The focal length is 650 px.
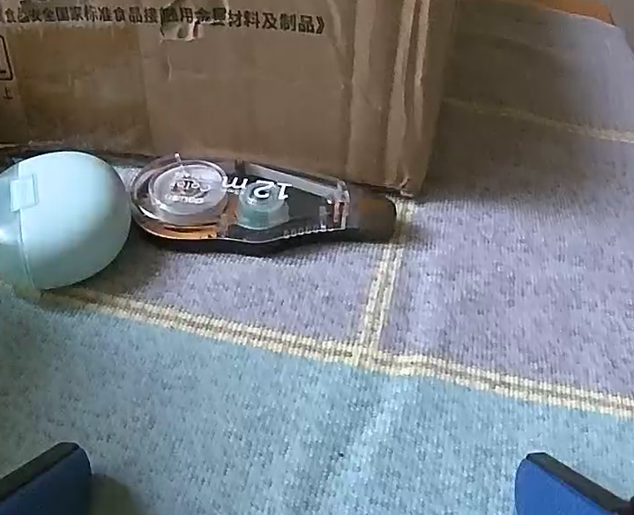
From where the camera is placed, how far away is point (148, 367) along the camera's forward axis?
0.568ft

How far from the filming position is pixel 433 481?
5.91 inches

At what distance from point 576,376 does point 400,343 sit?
0.052 m

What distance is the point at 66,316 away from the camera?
0.185 meters

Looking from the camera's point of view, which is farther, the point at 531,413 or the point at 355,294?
the point at 355,294

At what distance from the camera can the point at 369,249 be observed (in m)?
0.211

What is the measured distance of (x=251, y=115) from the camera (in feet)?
0.705

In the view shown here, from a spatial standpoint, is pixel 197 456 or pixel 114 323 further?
pixel 114 323

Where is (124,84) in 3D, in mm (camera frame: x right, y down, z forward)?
(-66, -61, 216)

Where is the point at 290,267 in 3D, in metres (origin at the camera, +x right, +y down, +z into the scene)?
(-0.008, 0.003, 0.204)

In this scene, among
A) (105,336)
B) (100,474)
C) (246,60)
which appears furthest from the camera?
(246,60)

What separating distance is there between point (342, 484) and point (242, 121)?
0.124 metres

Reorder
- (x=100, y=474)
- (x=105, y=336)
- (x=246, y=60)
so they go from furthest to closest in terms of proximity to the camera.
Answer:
(x=246, y=60)
(x=105, y=336)
(x=100, y=474)

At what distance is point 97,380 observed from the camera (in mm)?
168

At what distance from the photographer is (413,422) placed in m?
0.162

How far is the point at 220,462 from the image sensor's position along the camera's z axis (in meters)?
0.152

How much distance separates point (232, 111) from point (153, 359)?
0.088 metres

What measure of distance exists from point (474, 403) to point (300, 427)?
0.047 meters

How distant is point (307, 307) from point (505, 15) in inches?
10.87

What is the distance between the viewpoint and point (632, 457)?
6.09 inches

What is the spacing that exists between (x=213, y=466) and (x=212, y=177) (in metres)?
0.102

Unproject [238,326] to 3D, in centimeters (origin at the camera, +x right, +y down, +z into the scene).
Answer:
(-2.2, 2.0, 18.5)

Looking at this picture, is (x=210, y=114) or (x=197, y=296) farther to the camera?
(x=210, y=114)
